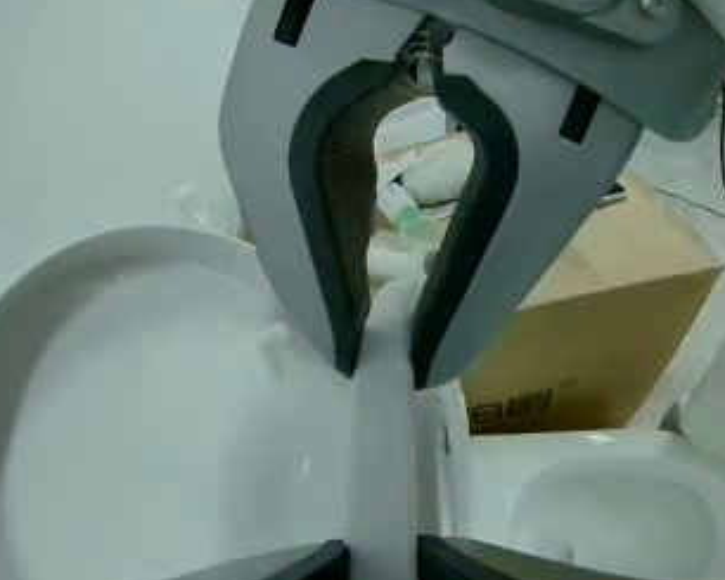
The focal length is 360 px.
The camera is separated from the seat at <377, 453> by 10.9 cm.
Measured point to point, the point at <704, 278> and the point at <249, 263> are 55.9 cm apart.
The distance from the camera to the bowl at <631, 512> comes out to 47.4 cm.
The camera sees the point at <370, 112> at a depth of 9.3 cm.
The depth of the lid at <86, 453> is 13.8 cm.
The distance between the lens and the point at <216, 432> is 22.0 cm.
